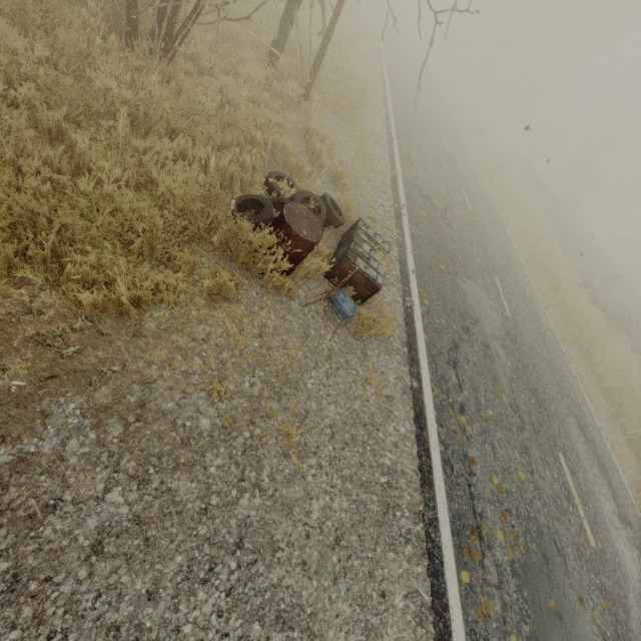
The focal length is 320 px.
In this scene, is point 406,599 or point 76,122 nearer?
point 406,599

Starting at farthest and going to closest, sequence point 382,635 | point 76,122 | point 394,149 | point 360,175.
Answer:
1. point 394,149
2. point 360,175
3. point 76,122
4. point 382,635

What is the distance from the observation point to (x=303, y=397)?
3684 mm

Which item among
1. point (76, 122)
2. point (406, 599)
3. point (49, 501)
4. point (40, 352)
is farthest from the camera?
point (76, 122)

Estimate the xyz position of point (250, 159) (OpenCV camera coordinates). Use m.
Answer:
(-1.09, -2.52, 5.03)

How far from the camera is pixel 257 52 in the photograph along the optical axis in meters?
7.19

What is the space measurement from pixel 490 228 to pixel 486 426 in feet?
30.4

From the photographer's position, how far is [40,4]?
409 centimetres

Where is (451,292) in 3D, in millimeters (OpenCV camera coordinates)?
(2875, -606, 7051)

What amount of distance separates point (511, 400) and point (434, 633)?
4215 millimetres

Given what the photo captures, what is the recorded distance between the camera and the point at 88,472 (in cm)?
234

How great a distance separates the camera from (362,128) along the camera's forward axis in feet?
30.5

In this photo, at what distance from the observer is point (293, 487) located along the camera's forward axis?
3104 millimetres

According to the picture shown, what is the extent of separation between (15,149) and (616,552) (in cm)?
1039

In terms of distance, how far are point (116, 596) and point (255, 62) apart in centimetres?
840

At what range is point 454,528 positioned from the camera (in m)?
3.84

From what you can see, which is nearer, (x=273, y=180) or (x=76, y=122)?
(x=76, y=122)

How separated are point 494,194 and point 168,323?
18.8 meters

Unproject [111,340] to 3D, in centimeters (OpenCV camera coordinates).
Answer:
(-190, 18, 292)

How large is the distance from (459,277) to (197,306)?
6.37 meters

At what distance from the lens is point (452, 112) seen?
22.9 m

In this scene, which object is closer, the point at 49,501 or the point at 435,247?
the point at 49,501

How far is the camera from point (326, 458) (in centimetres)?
347
